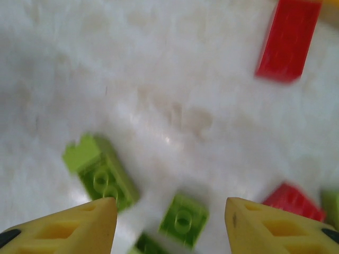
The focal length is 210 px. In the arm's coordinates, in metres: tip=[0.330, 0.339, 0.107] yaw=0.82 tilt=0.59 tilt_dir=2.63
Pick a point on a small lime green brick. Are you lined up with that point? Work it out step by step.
Small lime green brick: at (183, 219)
Where the gripper would land: (186, 181)
Error right in the picture ≈ -0.002 m
Error up in the picture ≈ -0.028 m
Picture right, in the arm's axes = (cos(yaw), sin(yaw)) = (cos(0.82), sin(0.82)) = (0.682, 0.731)
Picture up, in the arm's axes = (-sin(yaw), cos(yaw)) = (-0.731, 0.682)
Move = error right × picture right + error up × picture up = -0.002 × (0.682, 0.731) + (-0.028) × (-0.731, 0.682) = (0.019, -0.021) m
Target = tip + move = (0.330, 0.339) + (0.019, -0.021) = (0.349, 0.318) m
Distance to move = √(0.019² + (-0.021)²) = 0.028 m
Lined up (within 0.02 m)? 0.028 ≥ 0.02, so no
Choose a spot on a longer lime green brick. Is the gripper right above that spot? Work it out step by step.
Longer lime green brick: at (103, 174)
Where the gripper would land: (186, 181)
Error right in the picture ≈ -0.069 m
Error up in the picture ≈ 0.007 m
Picture right, in the arm's axes = (cos(yaw), sin(yaw)) = (cos(0.82), sin(0.82)) = (0.682, 0.731)
Picture up, in the arm's axes = (-sin(yaw), cos(yaw)) = (-0.731, 0.682)
Move = error right × picture right + error up × picture up = -0.069 × (0.682, 0.731) + 0.007 × (-0.731, 0.682) = (-0.052, -0.046) m
Target = tip + move = (0.330, 0.339) + (-0.052, -0.046) = (0.278, 0.293) m
Distance to move = √((-0.052)² + (-0.046)²) = 0.069 m
Lined up (within 0.02 m)? 0.069 ≥ 0.02, so no
